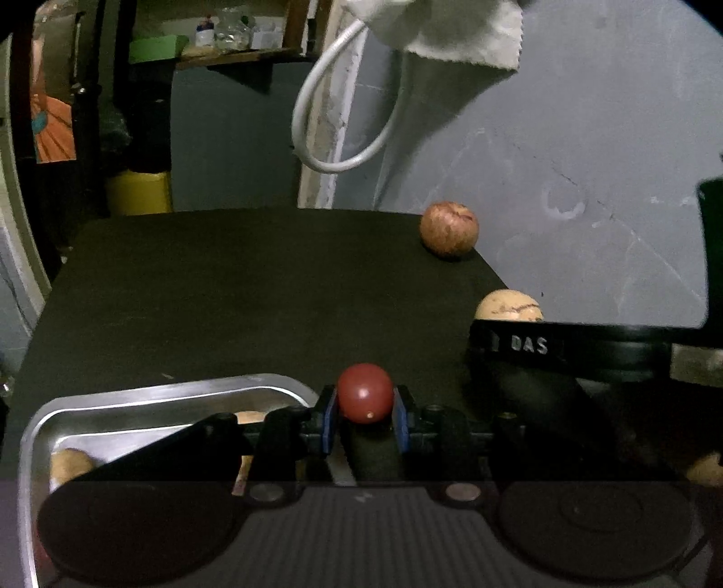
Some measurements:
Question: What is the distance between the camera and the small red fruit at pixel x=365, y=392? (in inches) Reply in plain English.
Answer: Along the camera's viewing axis, the small red fruit at pixel x=365, y=392 is 5.9 in out.

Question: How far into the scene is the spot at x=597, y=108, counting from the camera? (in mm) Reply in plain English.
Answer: In this image, the depth of the spot at x=597, y=108 is roughly 210 mm.

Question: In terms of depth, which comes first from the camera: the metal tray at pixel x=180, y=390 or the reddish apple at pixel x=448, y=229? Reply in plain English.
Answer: Checking the metal tray at pixel x=180, y=390 against the reddish apple at pixel x=448, y=229, the one with less depth is the metal tray.

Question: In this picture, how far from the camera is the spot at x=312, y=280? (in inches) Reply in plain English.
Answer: The spot at x=312, y=280 is at a depth of 11.5 in.

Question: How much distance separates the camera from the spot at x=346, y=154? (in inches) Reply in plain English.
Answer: The spot at x=346, y=154 is at a depth of 23.7 in.

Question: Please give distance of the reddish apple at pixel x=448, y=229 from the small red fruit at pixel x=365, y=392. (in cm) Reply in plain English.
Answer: The straight-line distance between the reddish apple at pixel x=448, y=229 and the small red fruit at pixel x=365, y=392 is 23.8 cm.

